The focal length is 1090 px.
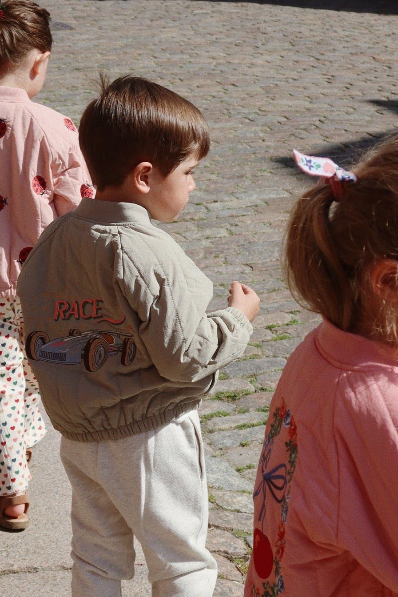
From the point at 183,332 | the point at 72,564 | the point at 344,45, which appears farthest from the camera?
the point at 344,45

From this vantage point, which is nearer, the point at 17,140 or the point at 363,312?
the point at 363,312

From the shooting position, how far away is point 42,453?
3.85 m

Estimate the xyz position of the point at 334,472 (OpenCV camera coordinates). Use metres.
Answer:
(0.19, 0.25, 1.55)

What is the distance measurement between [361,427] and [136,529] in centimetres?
98

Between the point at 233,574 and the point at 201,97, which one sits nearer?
the point at 233,574

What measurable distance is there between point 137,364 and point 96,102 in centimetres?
55

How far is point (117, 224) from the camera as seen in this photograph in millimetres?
2248

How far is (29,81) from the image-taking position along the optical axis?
321 cm

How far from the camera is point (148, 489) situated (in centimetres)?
234

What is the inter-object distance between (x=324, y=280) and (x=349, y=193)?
130 millimetres

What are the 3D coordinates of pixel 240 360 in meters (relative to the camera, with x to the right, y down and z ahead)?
(0.18, 0.27, 4.84)

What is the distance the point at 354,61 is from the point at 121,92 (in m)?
9.98

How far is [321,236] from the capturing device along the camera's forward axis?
160cm

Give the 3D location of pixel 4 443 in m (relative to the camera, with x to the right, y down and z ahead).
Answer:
(-0.60, 0.44, 3.32)

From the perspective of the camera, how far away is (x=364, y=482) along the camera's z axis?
5.01ft

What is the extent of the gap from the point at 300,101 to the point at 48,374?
7758 mm

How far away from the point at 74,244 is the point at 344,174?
85cm

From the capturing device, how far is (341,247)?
5.24 feet

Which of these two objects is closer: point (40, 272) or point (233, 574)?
point (40, 272)

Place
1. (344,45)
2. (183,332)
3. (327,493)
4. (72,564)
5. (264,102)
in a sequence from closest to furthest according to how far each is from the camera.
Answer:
(327,493) < (183,332) < (72,564) < (264,102) < (344,45)

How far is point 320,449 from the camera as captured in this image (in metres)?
1.58

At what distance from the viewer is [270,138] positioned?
332 inches
